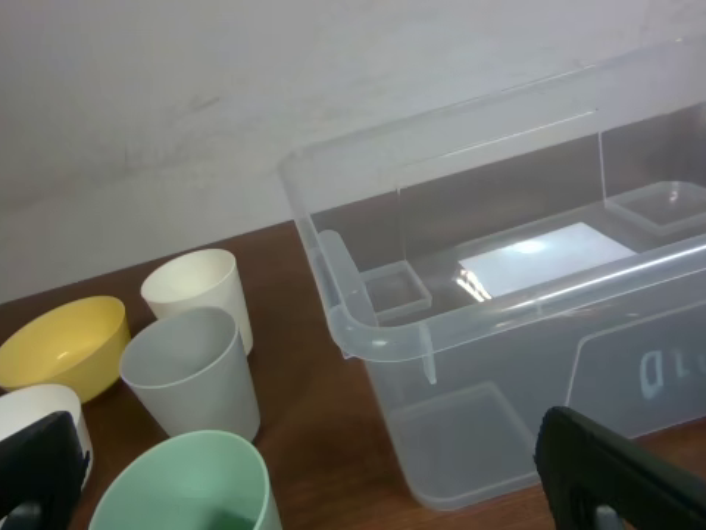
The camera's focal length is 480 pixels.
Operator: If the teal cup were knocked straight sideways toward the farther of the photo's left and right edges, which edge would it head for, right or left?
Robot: right
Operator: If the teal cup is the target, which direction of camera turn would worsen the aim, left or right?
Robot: right
